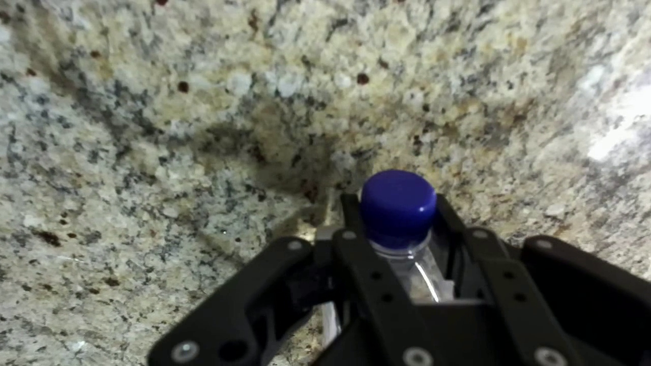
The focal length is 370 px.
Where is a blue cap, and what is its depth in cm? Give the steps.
Pixel: (398, 194)
Endpoints: (391, 248), (402, 171)
Apparent span = √((402 − 391)² + (248 − 171)²) = 78 px
True span ≈ 3.2 cm
Distance from the camera = focal length × true span / apparent span = 370 × 3.2 / 78 = 15.2 cm
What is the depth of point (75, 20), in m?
0.139
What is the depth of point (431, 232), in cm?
15.6
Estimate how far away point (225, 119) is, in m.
0.164
